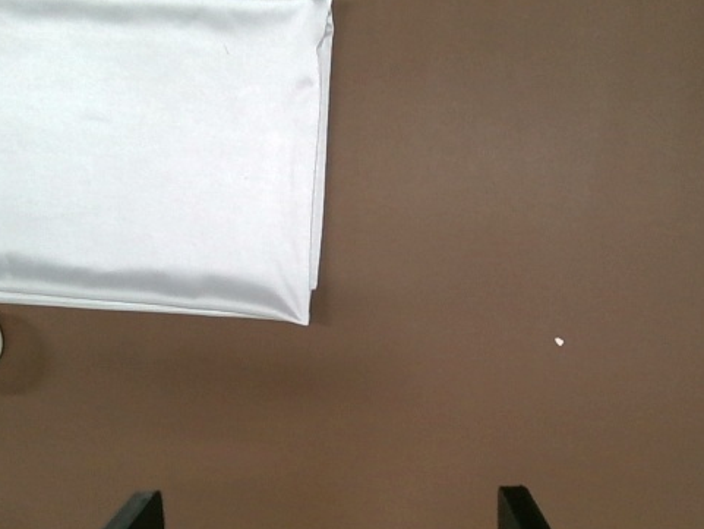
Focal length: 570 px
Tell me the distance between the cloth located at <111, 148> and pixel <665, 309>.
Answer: ~63.9 cm
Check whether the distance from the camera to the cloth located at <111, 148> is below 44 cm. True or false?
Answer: False
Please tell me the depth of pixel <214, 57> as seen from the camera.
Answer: ~61.7 cm
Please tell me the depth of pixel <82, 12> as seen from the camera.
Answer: ~62.1 cm
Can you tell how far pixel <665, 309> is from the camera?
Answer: ~61.8 cm
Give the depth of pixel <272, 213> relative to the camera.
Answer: ~62.5 cm
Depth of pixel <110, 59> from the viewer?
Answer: ~62.6 cm
